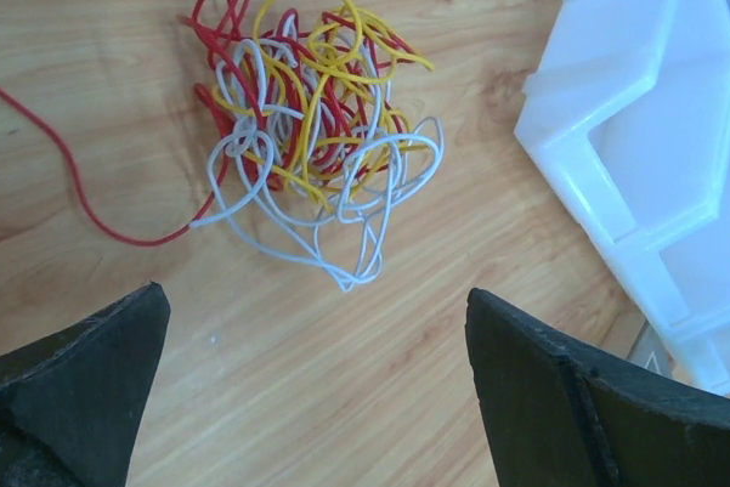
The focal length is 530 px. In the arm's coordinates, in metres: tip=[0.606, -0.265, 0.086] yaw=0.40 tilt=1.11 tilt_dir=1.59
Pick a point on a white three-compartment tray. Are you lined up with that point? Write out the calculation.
White three-compartment tray: pixel (643, 132)
Where the gripper would land if it went straight down: (207, 294)
Error right in the image ≈ 0.319 m
Error up in the image ≈ 0.115 m
Image right, in the arm's axes = (cos(yaw), sin(yaw)) = (cos(0.40), sin(0.40)) = (0.921, 0.389)
Image up, in the arm's axes = (-sin(yaw), cos(yaw)) = (-0.389, 0.921)
Move = error right × image right + error up × image up = 0.319 × (0.921, 0.389) + 0.115 × (-0.389, 0.921) = (0.249, 0.230) m
Target = tip + move = (0.606, -0.265) + (0.249, 0.230) = (0.855, -0.035) m
Distance to move = √(0.249² + 0.230²) = 0.339 m
Lined up (within 0.02 m)? 0.339 ≥ 0.02, so no
